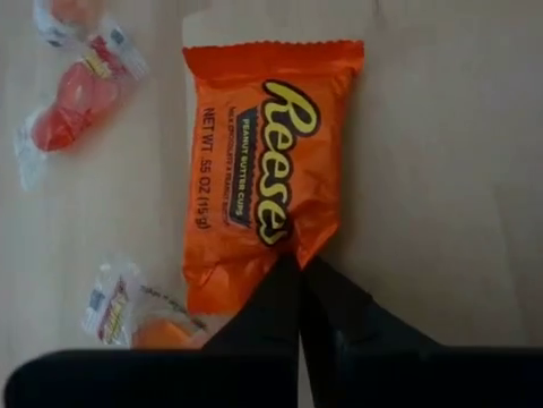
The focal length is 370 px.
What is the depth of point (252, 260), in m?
0.101
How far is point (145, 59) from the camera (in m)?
0.150
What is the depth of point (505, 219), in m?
0.090
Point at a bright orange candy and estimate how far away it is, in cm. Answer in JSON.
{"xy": [272, 85], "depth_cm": 10.4}
